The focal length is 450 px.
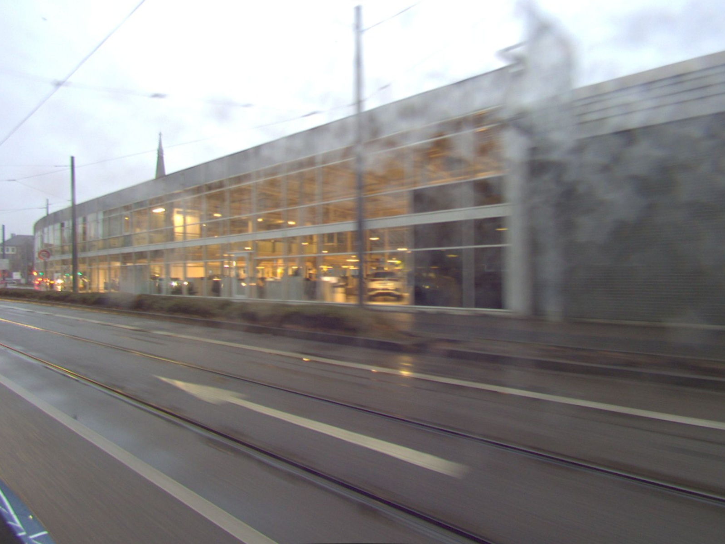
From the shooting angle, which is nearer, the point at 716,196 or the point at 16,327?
the point at 716,196

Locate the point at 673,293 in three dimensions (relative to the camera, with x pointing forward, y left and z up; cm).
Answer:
(1039, -711, -49)

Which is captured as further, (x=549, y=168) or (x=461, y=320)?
(x=461, y=320)

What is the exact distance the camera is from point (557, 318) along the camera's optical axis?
38.0 ft

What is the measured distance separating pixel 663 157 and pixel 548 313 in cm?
439

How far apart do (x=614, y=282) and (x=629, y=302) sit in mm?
564

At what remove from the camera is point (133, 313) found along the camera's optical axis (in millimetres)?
17639

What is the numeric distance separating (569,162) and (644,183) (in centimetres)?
189

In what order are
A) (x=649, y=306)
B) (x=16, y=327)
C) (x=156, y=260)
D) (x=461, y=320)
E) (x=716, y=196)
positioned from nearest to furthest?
(x=716, y=196) < (x=649, y=306) < (x=461, y=320) < (x=16, y=327) < (x=156, y=260)

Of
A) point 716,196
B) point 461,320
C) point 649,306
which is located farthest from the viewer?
point 461,320

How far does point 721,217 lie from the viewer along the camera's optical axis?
32.2 feet

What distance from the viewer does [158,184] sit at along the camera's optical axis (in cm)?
2696

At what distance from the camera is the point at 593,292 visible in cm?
1149

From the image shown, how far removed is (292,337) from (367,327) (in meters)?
2.17

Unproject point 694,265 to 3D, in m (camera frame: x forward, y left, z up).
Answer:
(10.12, -7.40, 0.13)

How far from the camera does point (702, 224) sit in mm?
10034

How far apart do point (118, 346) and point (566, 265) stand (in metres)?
10.9

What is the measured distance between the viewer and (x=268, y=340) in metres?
10.9

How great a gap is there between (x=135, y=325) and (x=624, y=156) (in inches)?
578

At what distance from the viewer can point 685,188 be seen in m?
10.2

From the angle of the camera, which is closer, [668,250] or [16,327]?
[668,250]

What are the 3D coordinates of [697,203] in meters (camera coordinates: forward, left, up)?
(10.07, -7.44, 1.48)

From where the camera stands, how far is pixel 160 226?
100 ft
